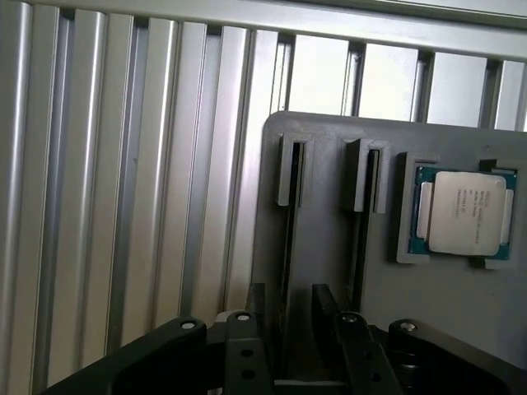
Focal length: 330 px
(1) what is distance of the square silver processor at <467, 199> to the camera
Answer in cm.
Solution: roughly 16 cm
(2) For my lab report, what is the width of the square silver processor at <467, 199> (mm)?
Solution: roughly 38 mm
